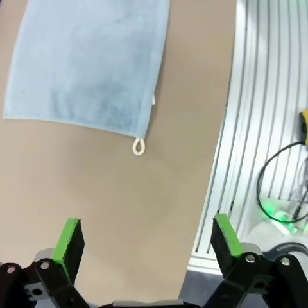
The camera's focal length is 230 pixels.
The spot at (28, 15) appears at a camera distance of 427 mm.
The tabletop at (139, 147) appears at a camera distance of 420 mm.
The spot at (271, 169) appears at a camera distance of 514 mm.
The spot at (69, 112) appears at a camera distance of 434 mm.
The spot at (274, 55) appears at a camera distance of 482 mm.
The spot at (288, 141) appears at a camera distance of 501 mm.
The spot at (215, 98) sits 388 mm from the camera.
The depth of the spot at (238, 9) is 480 mm.
